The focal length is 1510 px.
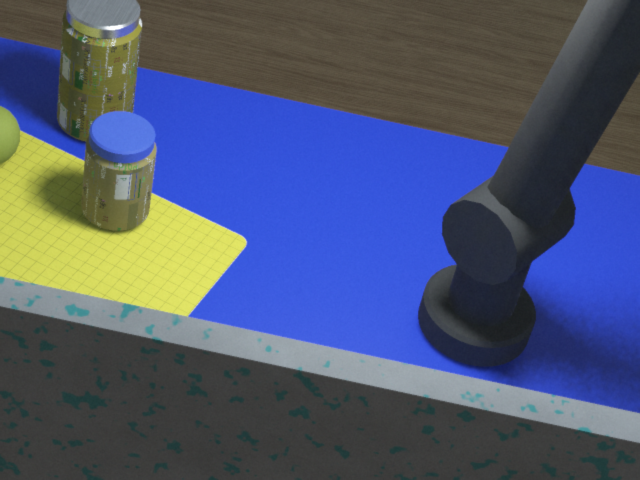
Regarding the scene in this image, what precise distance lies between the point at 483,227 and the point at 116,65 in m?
0.418

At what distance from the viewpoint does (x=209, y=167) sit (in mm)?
1580

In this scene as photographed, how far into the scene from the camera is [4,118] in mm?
1498

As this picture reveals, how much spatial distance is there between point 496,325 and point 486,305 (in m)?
0.032

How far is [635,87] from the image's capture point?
10.831ft

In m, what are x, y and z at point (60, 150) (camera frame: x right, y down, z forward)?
(-0.268, -0.092, 1.561)

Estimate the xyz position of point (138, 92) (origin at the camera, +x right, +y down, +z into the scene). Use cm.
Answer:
(-19.8, -16.1, 164.9)

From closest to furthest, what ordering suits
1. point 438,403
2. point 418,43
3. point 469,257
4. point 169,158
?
point 438,403 < point 469,257 < point 169,158 < point 418,43

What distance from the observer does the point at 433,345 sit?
1444 millimetres

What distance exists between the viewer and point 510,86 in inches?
127.13

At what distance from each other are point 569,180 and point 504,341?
0.641ft

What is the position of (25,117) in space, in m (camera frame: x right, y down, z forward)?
(-0.309, -0.129, 1.589)

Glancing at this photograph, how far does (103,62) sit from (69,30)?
4.5 cm

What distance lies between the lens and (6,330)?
2.544ft

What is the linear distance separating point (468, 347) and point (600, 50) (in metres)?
0.353

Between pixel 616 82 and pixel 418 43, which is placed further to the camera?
pixel 418 43

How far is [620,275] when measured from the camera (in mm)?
1565

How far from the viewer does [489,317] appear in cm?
142.2

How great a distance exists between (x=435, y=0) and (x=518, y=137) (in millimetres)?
2170

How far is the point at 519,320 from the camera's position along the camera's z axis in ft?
4.737

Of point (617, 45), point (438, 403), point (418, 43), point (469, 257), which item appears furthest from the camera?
point (418, 43)

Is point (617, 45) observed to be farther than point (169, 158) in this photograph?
No

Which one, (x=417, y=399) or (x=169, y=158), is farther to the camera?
(x=169, y=158)
